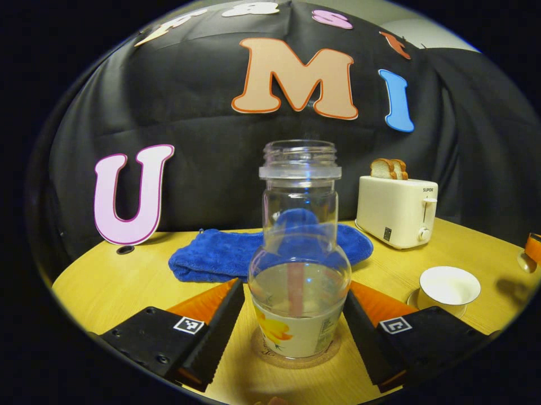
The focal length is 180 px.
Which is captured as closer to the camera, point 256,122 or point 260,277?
point 260,277

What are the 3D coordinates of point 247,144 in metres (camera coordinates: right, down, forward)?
(-0.058, -0.159, 0.416)

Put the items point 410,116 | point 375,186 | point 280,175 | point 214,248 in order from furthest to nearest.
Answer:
point 410,116 > point 375,186 > point 214,248 > point 280,175

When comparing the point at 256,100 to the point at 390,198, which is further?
the point at 256,100

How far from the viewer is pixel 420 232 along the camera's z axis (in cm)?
26.2

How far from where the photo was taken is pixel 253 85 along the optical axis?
36.5 cm

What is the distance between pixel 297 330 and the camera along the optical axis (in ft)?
0.258

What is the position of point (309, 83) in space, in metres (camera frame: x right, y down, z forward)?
(0.091, -0.364, 0.377)

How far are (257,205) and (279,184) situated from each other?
386mm

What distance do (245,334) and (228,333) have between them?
2.88 inches

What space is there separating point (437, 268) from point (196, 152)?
0.522m

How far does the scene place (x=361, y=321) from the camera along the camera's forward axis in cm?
7.3

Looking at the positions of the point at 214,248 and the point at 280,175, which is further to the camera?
the point at 214,248

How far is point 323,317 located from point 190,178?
0.438 metres

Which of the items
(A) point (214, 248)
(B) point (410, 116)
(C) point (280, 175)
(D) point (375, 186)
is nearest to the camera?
(C) point (280, 175)

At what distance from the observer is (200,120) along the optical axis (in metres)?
0.382

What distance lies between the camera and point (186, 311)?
0.280 ft

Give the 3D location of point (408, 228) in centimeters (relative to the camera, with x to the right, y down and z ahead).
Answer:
(26.2, 5.6, 26.8)

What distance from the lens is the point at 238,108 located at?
382mm

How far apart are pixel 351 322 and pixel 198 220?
1.464 ft

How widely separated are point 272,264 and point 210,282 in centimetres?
20.2

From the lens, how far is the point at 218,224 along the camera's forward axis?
18.41 inches

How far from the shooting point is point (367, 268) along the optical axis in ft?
0.809
